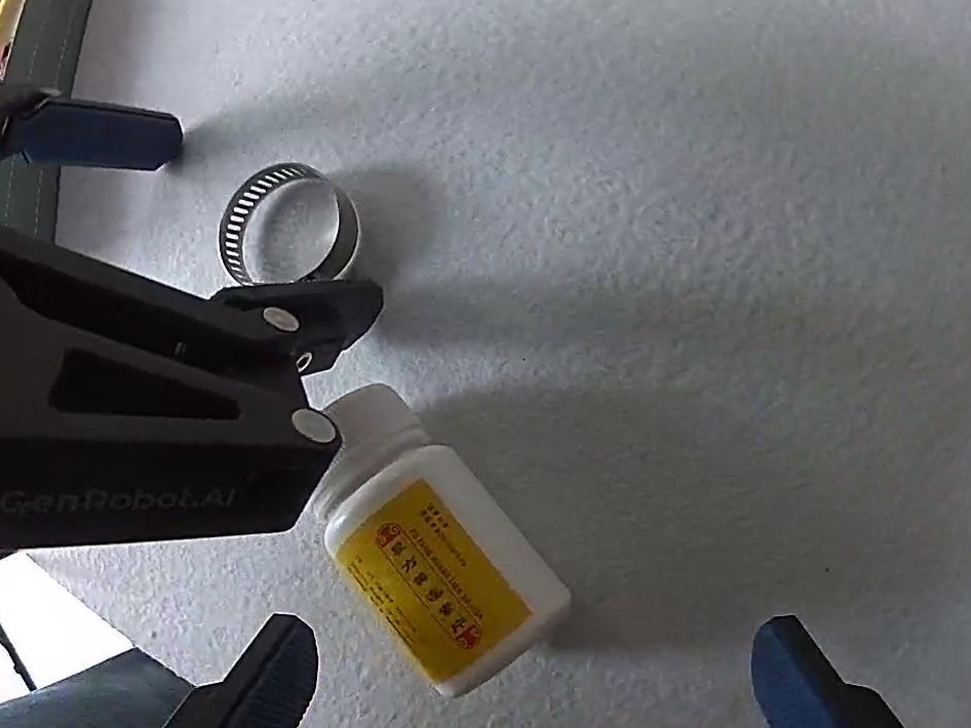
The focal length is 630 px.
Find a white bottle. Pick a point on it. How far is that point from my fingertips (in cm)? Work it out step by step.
Where the fingertips would meet: at (538, 624), depth ≈ 12.9 cm
White bottle: at (440, 539), depth ≈ 12.7 cm
Forward = object depth - fingertip depth = 12.7 - 12.9 = -0.2 cm
Right of the fingertips ≈ -2.0 cm
Down from the fingertips ≈ -1.8 cm
Distance = sqrt(forward^2 + right^2 + down^2) = sqrt((-0.2)^2 + (-2.0)^2 + (-1.8)^2) = 2.7 cm
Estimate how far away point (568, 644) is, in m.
0.163
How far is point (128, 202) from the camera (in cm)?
17.9
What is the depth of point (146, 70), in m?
0.172
